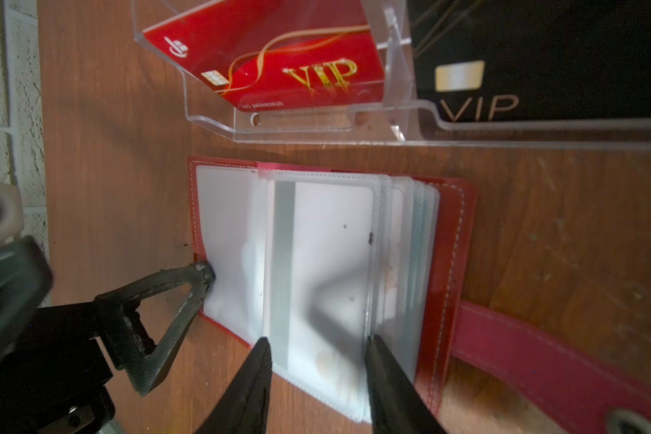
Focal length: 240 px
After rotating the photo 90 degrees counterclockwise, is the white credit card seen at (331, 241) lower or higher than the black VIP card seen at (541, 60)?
Lower
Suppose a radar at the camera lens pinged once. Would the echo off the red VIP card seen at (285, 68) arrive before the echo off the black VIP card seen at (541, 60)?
No
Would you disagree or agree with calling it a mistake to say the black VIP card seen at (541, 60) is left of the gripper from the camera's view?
Agree
